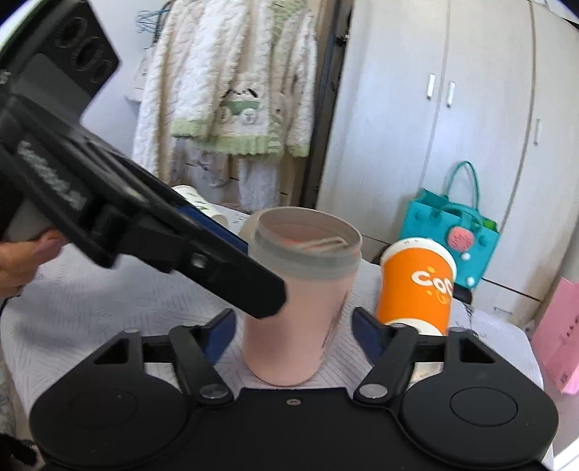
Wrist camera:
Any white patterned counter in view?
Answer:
yes
